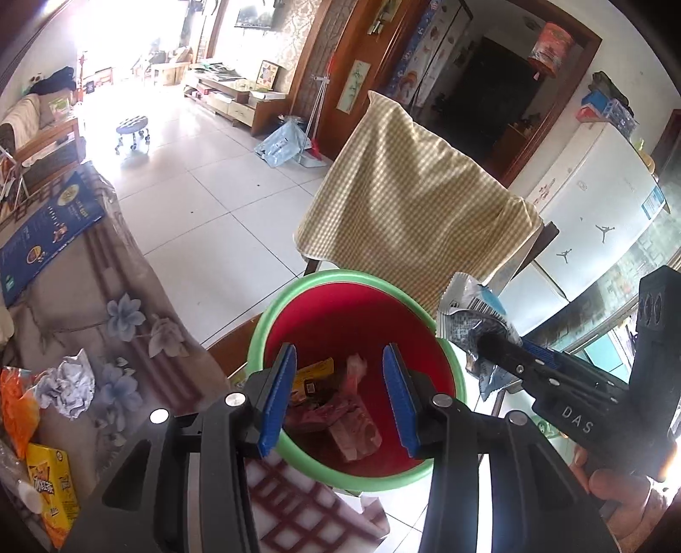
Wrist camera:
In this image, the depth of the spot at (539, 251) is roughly 367 millimeters.
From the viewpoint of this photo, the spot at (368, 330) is 377 millimeters away.
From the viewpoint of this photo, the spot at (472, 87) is 2310 millimeters away.
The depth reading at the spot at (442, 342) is 317 millimeters.
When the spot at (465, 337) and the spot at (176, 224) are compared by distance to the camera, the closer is the spot at (465, 337).
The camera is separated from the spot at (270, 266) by 1275 millimeters.
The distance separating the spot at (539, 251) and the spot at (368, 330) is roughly 338 millimeters.
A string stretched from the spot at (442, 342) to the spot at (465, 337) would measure 174 millimeters.
